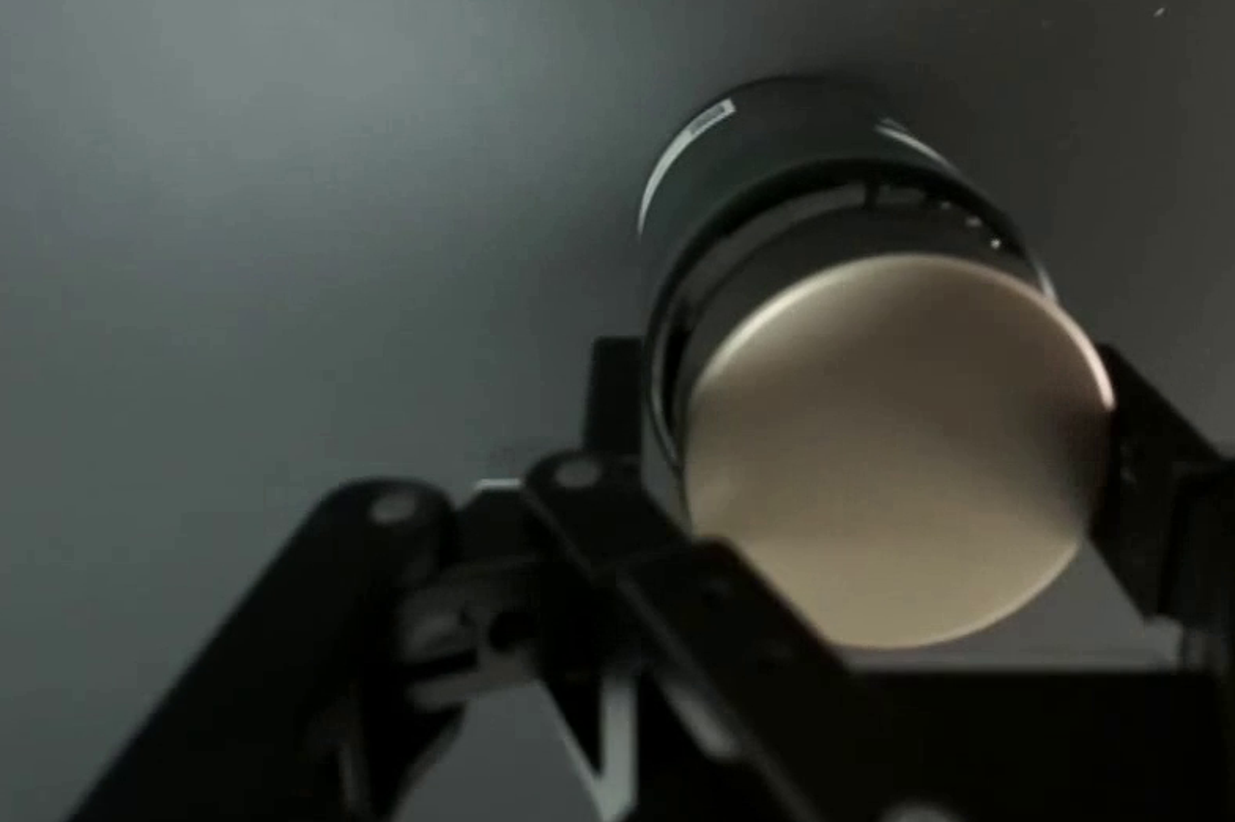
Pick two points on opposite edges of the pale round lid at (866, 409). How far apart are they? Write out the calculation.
Actual span ≈ 5.3 cm
Edge pixels: (751, 314), (1060, 570)
Apparent span = √((1060 − 751)² + (570 − 314)²) = 401 px
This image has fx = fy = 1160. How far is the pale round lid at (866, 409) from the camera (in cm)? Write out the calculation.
Depth = focal length × actual span ÷ apparent span = 1160 × 5.3 ÷ 401 = 15.3 cm
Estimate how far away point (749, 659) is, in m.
0.087
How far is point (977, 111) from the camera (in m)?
0.247
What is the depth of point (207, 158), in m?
0.248
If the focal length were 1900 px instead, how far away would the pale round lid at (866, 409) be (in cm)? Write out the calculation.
Depth = focal length × actual span ÷ apparent span = 1900 × 5.3 ÷ 401 = 25.1 cm
